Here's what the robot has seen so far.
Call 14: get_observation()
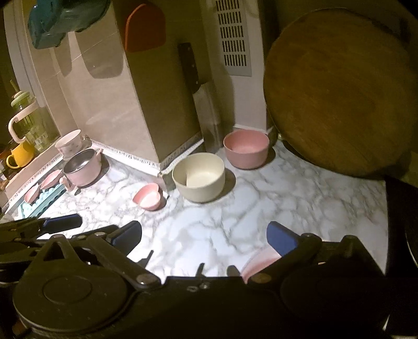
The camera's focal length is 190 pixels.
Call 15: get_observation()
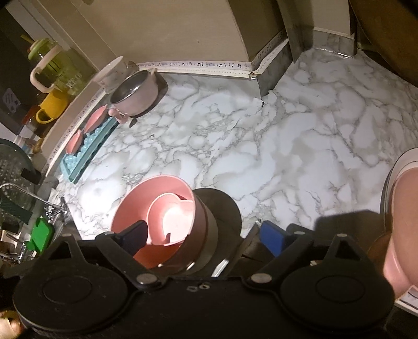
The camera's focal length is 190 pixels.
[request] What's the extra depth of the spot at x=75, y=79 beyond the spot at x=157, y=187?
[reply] Around 219 mm.
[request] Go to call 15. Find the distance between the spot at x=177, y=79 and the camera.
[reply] Around 442 mm.
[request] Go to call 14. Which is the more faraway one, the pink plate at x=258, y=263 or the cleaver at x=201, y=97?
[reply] The cleaver.
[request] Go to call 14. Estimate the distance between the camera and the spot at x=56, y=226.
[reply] Around 183 mm.
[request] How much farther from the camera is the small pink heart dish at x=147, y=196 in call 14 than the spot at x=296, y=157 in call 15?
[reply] 195 mm.
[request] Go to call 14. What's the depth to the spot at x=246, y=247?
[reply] Around 324 mm.
